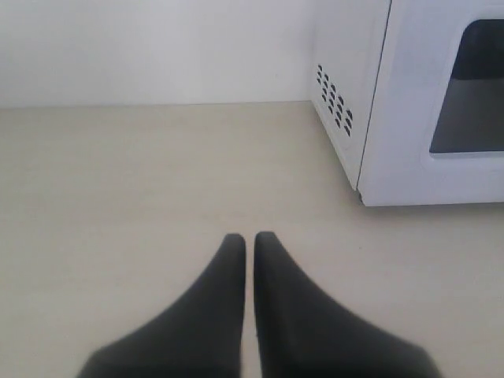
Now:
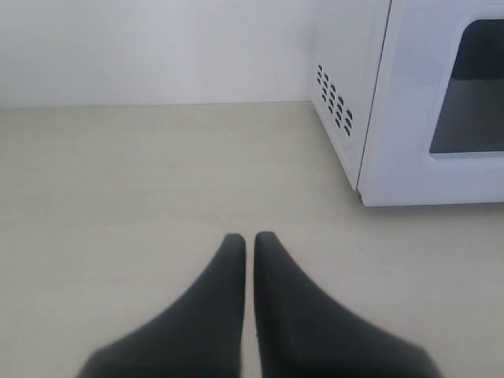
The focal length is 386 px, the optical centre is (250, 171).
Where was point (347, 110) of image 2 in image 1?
[347, 110]
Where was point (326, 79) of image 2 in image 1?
[326, 79]
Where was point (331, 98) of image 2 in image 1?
[332, 98]
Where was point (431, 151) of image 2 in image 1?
[431, 151]
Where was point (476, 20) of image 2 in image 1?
[476, 20]
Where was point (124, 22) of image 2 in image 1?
[124, 22]
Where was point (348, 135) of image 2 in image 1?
[348, 134]
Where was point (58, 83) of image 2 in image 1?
[59, 83]
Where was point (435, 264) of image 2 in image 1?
[435, 265]
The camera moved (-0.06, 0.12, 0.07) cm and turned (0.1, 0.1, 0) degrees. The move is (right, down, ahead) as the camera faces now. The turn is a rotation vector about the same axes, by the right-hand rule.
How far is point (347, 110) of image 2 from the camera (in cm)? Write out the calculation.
In image 1: (347, 110)
Lens distortion: small
Corrected for the turn = (347, 110) rotated by (-0.1, -0.1, 0) degrees = (346, 111)
Disparity in x = 346 − 347 = -1 px, too small to triangulate
Depth by eye ≈ 45.7 cm
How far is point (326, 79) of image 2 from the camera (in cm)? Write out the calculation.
In image 1: (326, 79)
Lens distortion: small
Corrected for the turn = (326, 79) rotated by (-0.1, -0.1, 0) degrees = (325, 80)
Disparity in x = 325 − 326 = -1 px, too small to triangulate
Depth by eye ≈ 55.0 cm
